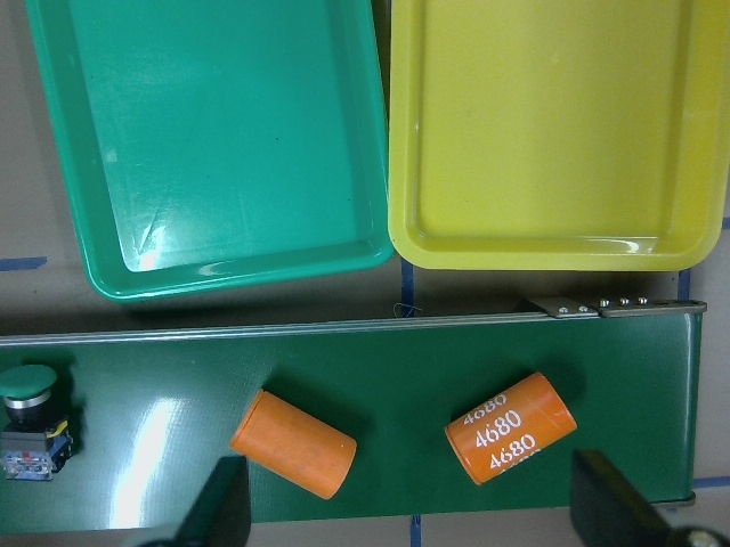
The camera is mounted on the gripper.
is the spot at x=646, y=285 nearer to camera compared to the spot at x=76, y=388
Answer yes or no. No.
